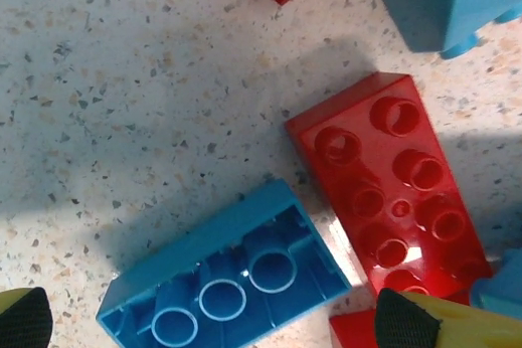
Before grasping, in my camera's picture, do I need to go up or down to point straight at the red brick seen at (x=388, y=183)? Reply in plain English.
Shift up.
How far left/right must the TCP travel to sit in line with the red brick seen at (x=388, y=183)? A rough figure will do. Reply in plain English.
For the red brick seen at (x=388, y=183): 46 millimeters right.
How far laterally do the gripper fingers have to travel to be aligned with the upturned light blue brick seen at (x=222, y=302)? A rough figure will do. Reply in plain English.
About 3 millimeters right.
